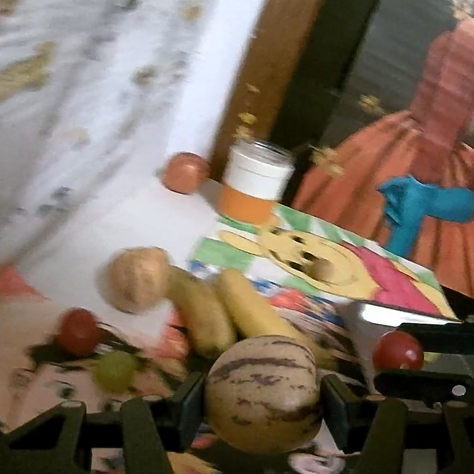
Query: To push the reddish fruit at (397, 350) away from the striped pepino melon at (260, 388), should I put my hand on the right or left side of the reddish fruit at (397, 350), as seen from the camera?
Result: Left
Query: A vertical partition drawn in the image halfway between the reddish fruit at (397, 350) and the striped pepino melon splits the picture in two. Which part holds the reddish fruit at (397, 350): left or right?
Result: Right
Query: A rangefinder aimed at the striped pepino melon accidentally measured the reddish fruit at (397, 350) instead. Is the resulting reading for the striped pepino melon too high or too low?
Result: Too high
